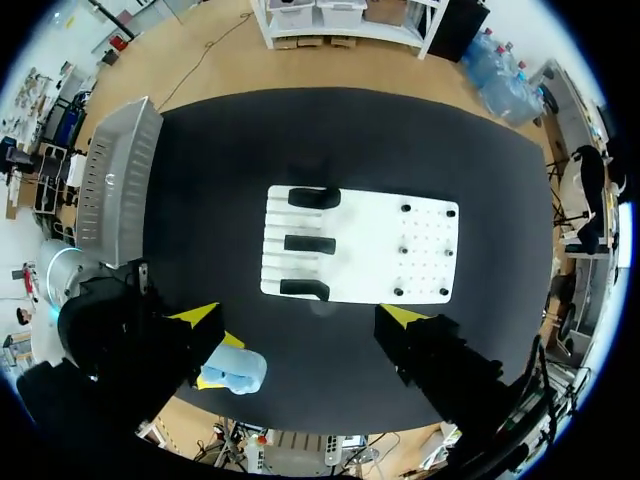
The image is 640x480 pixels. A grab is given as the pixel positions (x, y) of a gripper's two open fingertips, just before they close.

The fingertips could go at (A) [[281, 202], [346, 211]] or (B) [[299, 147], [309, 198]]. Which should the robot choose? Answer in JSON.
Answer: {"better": "A", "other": "finger_hits_object"}

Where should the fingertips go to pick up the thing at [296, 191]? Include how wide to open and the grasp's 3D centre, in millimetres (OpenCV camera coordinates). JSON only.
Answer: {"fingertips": [[312, 217], [316, 183]], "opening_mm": 48, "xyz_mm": [10, -45, 283]}

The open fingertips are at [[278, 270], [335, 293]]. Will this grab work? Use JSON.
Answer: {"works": true}

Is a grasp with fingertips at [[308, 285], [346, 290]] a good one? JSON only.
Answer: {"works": false, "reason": "finger_hits_object"}

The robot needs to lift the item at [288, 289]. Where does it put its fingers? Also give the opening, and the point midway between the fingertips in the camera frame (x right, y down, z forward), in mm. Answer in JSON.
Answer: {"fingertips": [[304, 300], [306, 271]], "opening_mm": 42, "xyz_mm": [-2, 72, 282]}

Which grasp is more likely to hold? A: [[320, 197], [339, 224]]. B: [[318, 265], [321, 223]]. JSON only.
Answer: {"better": "B", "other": "misses"}

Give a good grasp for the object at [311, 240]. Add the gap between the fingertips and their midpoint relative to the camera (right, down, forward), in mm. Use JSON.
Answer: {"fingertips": [[309, 259], [311, 228]], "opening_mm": 41, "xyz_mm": [4, 14, 283]}

